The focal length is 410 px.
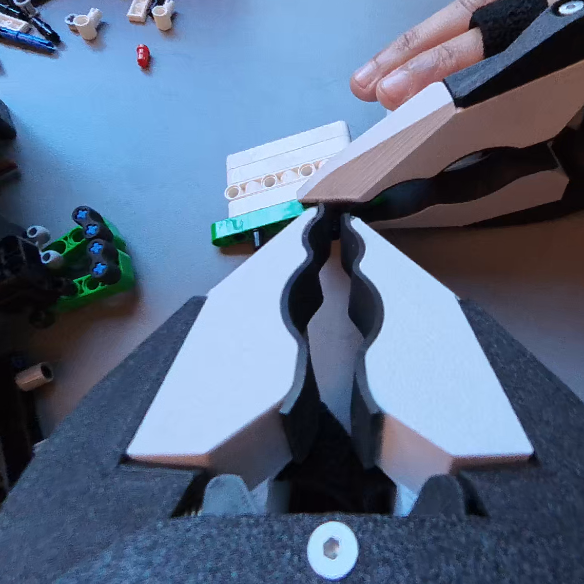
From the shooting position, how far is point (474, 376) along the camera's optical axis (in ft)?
0.25

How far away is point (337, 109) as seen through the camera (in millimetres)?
192

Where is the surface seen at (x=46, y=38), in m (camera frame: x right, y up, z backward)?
(-0.119, 0.126, -0.210)

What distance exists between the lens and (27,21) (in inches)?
8.38

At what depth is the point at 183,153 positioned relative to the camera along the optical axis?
189mm

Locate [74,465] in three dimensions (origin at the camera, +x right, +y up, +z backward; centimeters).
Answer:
(-3.2, -2.5, -6.9)

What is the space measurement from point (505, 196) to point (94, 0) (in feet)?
0.76

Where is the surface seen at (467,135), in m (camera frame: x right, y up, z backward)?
(0.056, 0.050, -0.122)

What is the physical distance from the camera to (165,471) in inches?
2.64

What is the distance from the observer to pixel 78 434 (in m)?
0.07

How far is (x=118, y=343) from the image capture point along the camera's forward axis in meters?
0.17

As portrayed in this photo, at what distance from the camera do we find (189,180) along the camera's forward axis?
0.605 feet

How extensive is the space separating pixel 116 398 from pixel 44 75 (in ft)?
0.65

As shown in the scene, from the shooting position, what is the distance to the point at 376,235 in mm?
117
